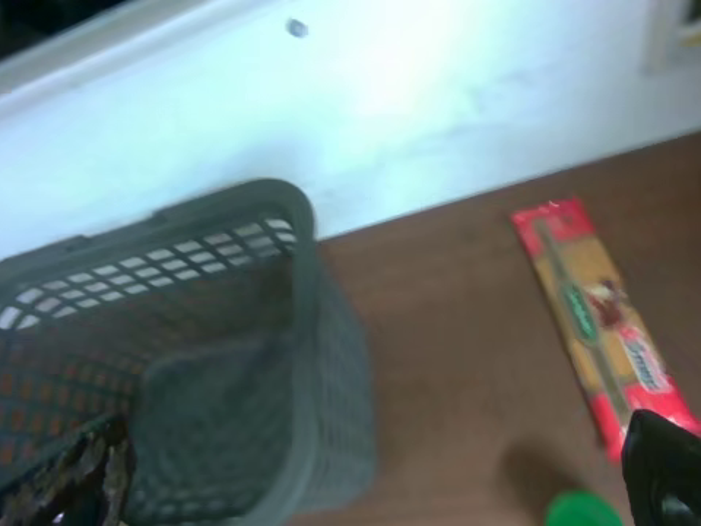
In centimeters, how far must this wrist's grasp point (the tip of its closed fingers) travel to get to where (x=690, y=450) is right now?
5.3

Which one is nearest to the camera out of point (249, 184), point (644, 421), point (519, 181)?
point (644, 421)

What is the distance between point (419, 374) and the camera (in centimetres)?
59.5

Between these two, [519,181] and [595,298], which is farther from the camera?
[519,181]

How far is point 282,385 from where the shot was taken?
629mm

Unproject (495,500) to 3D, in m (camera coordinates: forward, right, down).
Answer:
(0.498, 0.157, 0.255)

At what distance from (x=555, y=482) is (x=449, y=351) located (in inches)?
7.37

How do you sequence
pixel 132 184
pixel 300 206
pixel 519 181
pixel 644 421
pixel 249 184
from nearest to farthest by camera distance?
pixel 644 421 → pixel 300 206 → pixel 249 184 → pixel 132 184 → pixel 519 181

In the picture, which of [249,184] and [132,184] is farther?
[132,184]

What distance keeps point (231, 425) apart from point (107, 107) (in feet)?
1.332

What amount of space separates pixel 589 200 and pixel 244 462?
56.2 cm

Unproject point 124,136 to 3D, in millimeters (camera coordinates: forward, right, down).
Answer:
(549, -253, -143)

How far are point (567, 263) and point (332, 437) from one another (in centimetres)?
35.5

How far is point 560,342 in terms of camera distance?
54.8 centimetres

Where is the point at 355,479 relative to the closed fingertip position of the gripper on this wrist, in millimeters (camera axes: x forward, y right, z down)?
(390, 0, 187)

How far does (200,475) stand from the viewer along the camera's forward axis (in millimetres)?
611

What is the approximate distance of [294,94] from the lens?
517mm

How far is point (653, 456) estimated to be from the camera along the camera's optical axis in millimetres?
80

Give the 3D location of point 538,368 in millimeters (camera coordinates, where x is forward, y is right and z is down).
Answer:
(544, 221, 125)

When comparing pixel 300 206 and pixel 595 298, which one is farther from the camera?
pixel 595 298

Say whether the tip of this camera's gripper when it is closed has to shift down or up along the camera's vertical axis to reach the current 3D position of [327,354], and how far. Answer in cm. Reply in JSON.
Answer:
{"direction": "down", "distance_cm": 4.4}

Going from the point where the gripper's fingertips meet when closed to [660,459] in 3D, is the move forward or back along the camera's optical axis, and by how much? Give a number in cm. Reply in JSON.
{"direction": "back", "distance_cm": 1.7}

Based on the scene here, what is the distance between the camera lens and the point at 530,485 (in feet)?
1.614

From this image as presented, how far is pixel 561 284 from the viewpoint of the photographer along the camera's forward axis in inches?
21.78

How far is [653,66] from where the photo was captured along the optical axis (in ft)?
1.678

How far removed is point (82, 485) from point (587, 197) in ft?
2.180

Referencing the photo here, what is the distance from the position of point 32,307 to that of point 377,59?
480 millimetres
